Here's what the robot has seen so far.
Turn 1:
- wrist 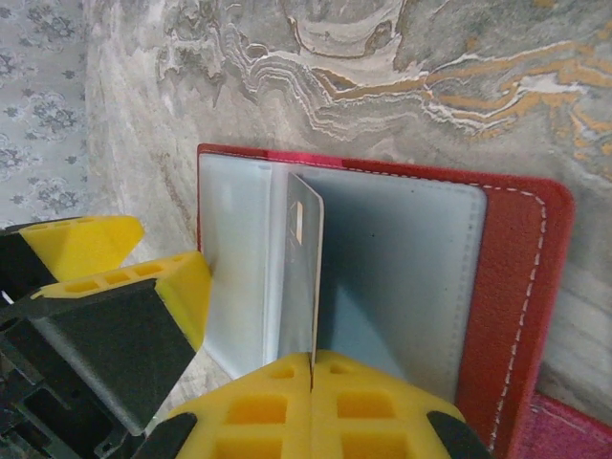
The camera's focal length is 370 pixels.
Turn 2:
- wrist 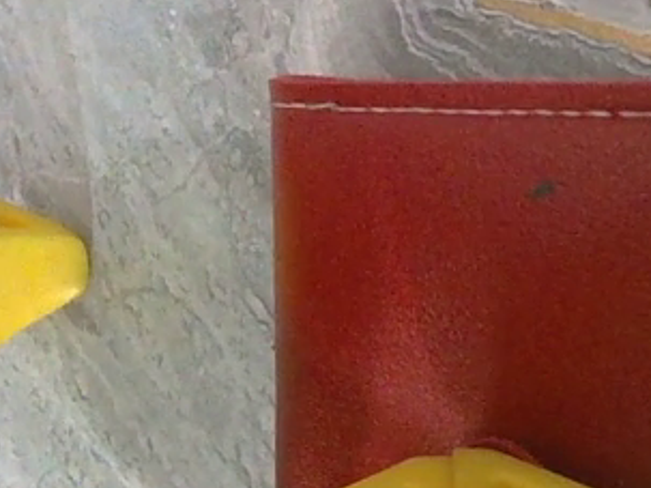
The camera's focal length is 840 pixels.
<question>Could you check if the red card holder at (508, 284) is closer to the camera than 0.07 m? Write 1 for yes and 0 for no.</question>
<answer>0</answer>
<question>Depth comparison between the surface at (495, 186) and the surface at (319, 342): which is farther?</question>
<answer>the surface at (319, 342)</answer>
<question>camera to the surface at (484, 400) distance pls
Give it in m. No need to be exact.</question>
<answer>roughly 0.10 m</answer>
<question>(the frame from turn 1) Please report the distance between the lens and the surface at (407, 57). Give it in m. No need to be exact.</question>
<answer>roughly 0.09 m</answer>
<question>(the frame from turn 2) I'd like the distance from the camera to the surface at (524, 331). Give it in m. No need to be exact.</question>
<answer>roughly 0.09 m</answer>
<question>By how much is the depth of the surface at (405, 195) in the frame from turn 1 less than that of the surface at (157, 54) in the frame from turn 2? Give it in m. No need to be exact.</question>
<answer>0.07 m</answer>
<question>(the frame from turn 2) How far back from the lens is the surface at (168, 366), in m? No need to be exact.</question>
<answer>roughly 0.16 m</answer>
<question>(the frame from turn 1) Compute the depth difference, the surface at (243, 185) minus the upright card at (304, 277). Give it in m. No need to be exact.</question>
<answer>roughly 0.05 m</answer>
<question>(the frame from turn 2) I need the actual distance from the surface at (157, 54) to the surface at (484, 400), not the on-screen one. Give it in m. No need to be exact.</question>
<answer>roughly 0.09 m</answer>
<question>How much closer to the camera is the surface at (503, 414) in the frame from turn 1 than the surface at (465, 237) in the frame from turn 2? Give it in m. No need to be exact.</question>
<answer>0.02 m</answer>
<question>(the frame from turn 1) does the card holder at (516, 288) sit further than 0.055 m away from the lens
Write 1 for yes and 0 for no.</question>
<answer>1</answer>
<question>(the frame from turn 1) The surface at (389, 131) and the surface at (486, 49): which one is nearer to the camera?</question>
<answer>the surface at (486, 49)</answer>
